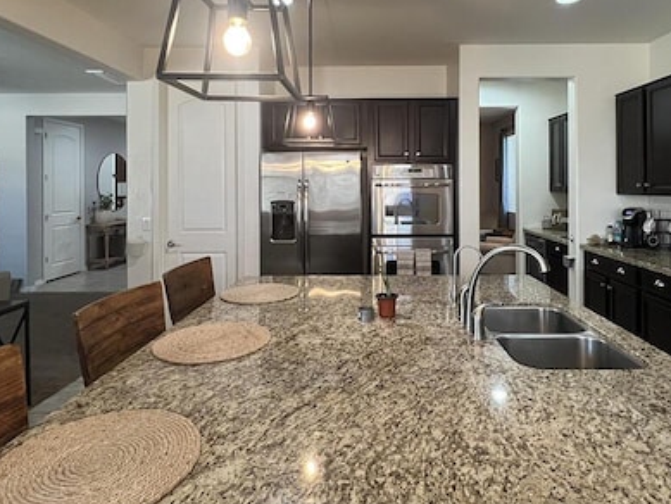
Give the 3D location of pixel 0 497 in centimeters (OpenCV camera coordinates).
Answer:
(-49, 36, 75)

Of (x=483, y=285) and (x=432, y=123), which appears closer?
(x=483, y=285)

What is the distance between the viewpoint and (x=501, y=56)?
3.73 m

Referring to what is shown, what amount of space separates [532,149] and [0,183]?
6.87 meters

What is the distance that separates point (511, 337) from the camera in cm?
157

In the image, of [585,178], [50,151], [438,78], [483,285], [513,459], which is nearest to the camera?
[513,459]

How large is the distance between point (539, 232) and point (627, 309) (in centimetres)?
187

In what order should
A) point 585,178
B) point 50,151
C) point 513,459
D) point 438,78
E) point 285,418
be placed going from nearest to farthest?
point 513,459 → point 285,418 → point 585,178 → point 438,78 → point 50,151

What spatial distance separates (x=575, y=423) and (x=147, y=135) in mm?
3901

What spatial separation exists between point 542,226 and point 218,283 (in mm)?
3640

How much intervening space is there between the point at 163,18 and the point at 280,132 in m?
1.27

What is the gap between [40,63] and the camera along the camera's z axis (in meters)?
4.77

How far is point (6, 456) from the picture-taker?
87 cm

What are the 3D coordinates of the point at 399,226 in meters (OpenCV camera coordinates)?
(0.56, -0.22, 4.10)

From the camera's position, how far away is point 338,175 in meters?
4.10

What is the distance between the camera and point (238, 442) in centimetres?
91

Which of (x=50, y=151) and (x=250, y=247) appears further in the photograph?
(x=50, y=151)

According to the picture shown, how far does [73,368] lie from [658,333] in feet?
13.4

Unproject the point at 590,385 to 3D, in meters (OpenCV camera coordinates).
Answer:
(0.61, 0.32, 1.11)

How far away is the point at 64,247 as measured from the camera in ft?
25.0

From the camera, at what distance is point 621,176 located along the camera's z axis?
144 inches

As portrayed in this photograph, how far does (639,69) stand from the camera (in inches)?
144

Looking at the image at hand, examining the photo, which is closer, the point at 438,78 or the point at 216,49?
the point at 216,49
